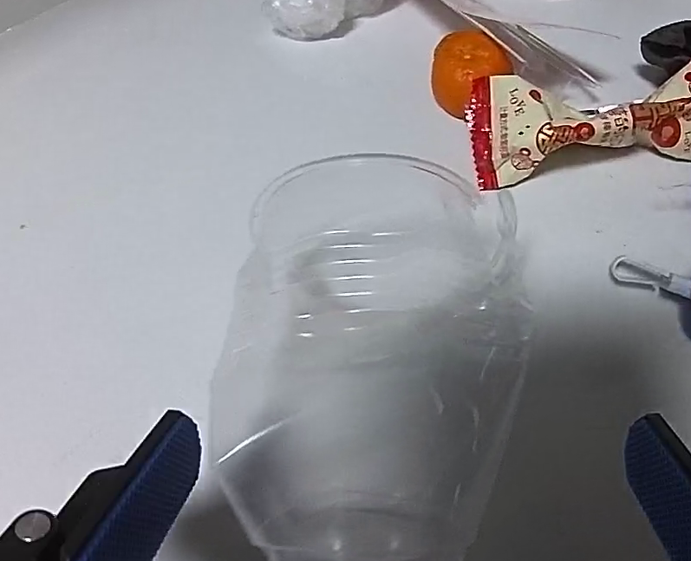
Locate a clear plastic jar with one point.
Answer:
(371, 363)

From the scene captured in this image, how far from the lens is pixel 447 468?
5.48 inches

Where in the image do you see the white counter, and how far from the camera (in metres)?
(24, 225), 0.215 metres

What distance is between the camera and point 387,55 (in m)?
0.26

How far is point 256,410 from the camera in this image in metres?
0.15

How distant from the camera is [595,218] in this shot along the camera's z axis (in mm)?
185

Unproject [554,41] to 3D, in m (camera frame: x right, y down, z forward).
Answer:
(0.116, -0.137, 0.264)

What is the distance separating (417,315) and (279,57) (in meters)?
0.18

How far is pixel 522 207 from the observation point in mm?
191

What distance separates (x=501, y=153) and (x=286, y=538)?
0.15m

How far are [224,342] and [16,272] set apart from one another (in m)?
0.11

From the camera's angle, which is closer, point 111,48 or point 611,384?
point 611,384

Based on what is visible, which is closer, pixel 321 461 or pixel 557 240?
pixel 321 461

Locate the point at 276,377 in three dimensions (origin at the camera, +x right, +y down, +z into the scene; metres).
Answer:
(-0.022, 0.030, 0.161)

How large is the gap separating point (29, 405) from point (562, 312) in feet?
0.61

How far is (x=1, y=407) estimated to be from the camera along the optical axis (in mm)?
161

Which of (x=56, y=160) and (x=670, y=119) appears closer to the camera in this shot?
(x=670, y=119)

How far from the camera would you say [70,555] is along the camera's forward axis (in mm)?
65

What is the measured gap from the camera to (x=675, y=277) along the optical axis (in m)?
0.16
